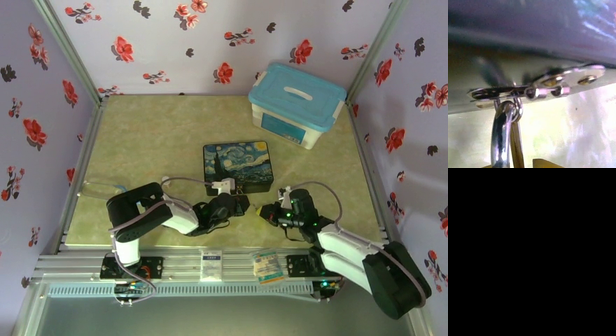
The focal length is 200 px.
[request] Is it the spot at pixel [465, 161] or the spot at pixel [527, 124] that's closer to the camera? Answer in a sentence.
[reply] The spot at pixel [465, 161] is closest.
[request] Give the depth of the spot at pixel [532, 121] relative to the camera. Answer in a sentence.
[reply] It's 15.2 cm away.
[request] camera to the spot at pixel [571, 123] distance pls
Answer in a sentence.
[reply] It's about 19.5 cm away.
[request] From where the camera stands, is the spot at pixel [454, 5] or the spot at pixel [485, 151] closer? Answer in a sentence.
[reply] That's the spot at pixel [454, 5].
